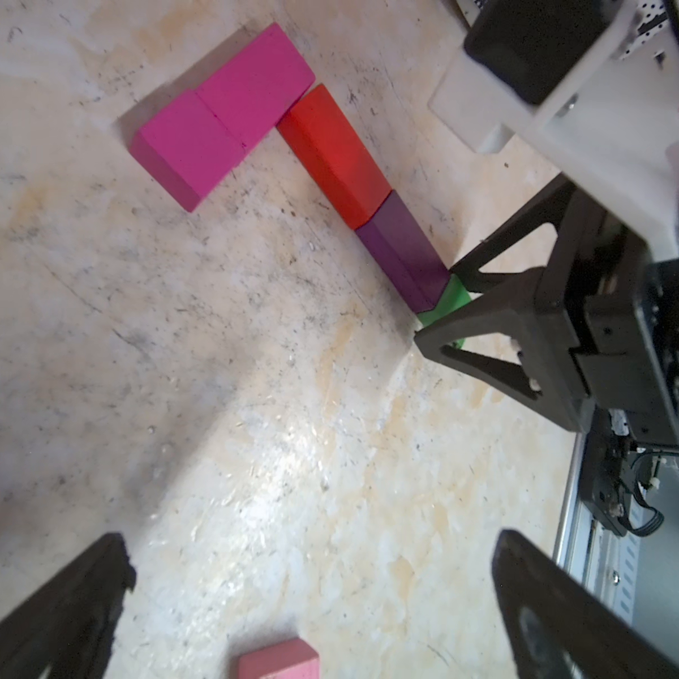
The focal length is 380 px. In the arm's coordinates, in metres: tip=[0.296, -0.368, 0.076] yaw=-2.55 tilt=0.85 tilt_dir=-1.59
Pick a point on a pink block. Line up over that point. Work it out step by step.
Pink block: at (266, 78)
Spot straight below the gripper: (218, 504)
Error right in the picture ≈ 0.007 m
Error up in the picture ≈ 0.164 m
Picture right, in the arm's axes = (cos(yaw), sin(yaw)) = (cos(-2.55), sin(-2.55)) = (-0.830, -0.558)
Picture up, in the arm's axes = (-sin(yaw), cos(yaw)) = (0.558, -0.830)
Move = error right · picture right + error up · picture up = 0.007 · (-0.830, -0.558) + 0.164 · (0.558, -0.830) = (0.086, -0.140) m
Target = tip + move = (0.296, -0.368) + (0.086, -0.140) = (0.382, -0.508) m
Length of the move = √(0.086² + (-0.140)²) = 0.164 m
Lined up before moving (within 0.02 m)? 0.164 ≥ 0.02, so no
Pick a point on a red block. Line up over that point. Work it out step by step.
Red block: at (315, 128)
Spot straight below the gripper: (218, 504)
Error right in the picture ≈ 0.034 m
Error up in the picture ≈ 0.154 m
Picture right, in the arm's axes = (cos(yaw), sin(yaw)) = (cos(-2.55), sin(-2.55)) = (-0.830, -0.558)
Picture up, in the arm's axes = (-sin(yaw), cos(yaw)) = (0.558, -0.830)
Move = error right · picture right + error up · picture up = 0.034 · (-0.830, -0.558) + 0.154 · (0.558, -0.830) = (0.058, -0.147) m
Target = tip + move = (0.296, -0.368) + (0.058, -0.147) = (0.354, -0.515) m
Length of the move = √(0.058² + (-0.147)²) = 0.158 m
Lined up before moving (within 0.02 m)? 0.158 ≥ 0.02, so no
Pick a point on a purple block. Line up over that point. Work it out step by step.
Purple block: at (394, 239)
Spot straight below the gripper: (218, 504)
Error right in the picture ≈ 0.086 m
Error up in the picture ≈ 0.117 m
Picture right, in the arm's axes = (cos(yaw), sin(yaw)) = (cos(-2.55), sin(-2.55)) = (-0.830, -0.558)
Picture up, in the arm's axes = (-sin(yaw), cos(yaw)) = (0.558, -0.830)
Move = error right · picture right + error up · picture up = 0.086 · (-0.830, -0.558) + 0.117 · (0.558, -0.830) = (-0.006, -0.145) m
Target = tip + move = (0.296, -0.368) + (-0.006, -0.145) = (0.290, -0.513) m
Length of the move = √((-0.006)² + (-0.145)²) = 0.145 m
Lined up before moving (within 0.02 m)? 0.145 ≥ 0.02, so no
